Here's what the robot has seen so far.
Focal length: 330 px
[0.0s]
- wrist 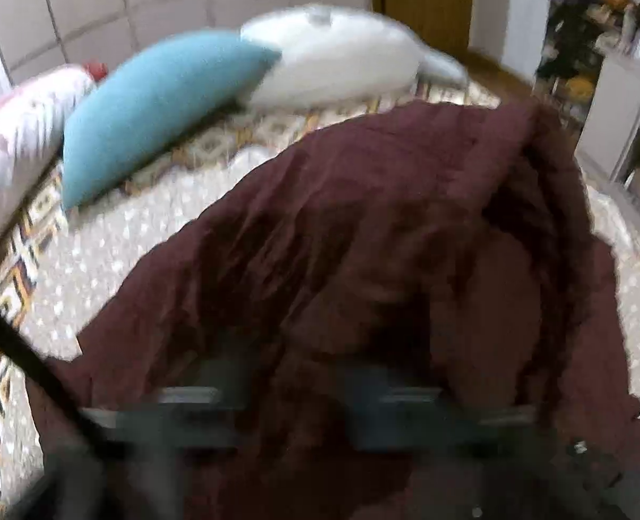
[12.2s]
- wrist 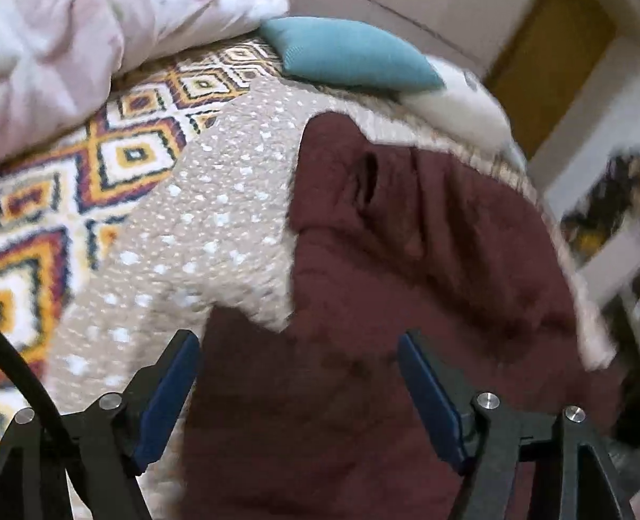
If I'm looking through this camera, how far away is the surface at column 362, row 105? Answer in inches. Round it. roughly 28 in
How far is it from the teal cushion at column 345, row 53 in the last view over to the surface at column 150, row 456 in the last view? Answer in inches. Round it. roughly 30 in
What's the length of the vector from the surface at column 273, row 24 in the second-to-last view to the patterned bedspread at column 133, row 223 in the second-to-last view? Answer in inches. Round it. roughly 17 in
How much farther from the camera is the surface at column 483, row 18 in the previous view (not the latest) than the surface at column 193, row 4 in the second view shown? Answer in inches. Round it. 62 in
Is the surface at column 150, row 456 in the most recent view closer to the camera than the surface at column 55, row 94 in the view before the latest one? yes
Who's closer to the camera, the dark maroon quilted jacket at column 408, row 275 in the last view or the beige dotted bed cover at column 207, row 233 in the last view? the beige dotted bed cover
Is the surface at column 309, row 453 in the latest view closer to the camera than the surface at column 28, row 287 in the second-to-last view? yes
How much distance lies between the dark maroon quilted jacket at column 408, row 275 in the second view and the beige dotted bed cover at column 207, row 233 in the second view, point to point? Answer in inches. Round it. roughly 8 in
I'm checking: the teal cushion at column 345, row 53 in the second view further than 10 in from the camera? yes
